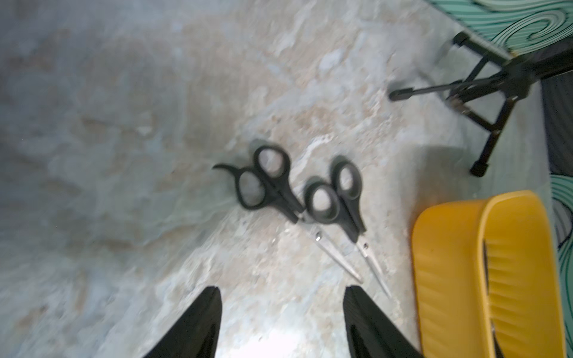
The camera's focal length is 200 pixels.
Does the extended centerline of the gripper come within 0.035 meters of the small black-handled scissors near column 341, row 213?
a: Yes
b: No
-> b: No
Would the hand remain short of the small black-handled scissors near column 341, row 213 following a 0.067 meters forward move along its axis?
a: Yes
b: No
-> a: Yes
